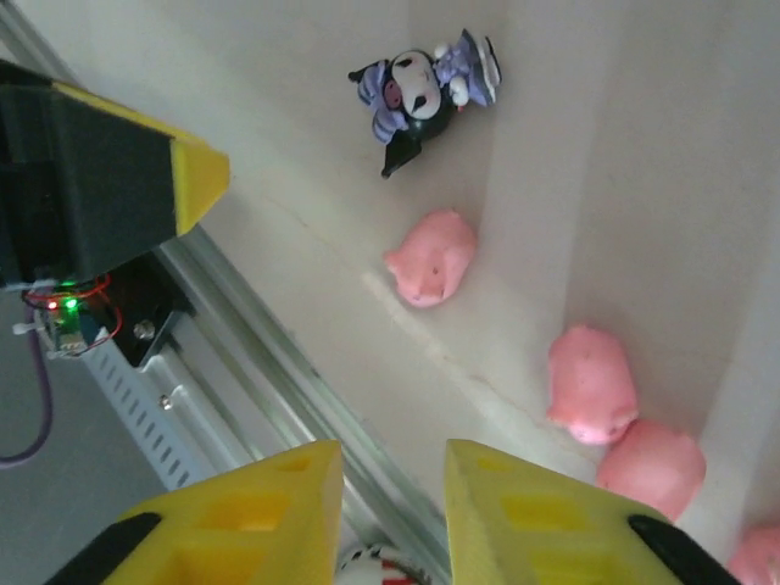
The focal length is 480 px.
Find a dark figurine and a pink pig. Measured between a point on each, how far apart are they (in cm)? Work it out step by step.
Dark figurine: pixel (412, 92), depth ≈ 19.4 cm
Pink pig: pixel (429, 265), depth ≈ 20.5 cm
Gap in the image plane ≈ 7.0 cm
Depth gap = 20.5 - 19.4 = 1.1 cm
Straight-line distance = sqrt(gap in the image plane^2 + depth gap^2) = sqrt(7.0^2 + 1.1^2) = 7.1 cm
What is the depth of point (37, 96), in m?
0.141
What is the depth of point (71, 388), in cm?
38.7
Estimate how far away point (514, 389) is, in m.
0.216
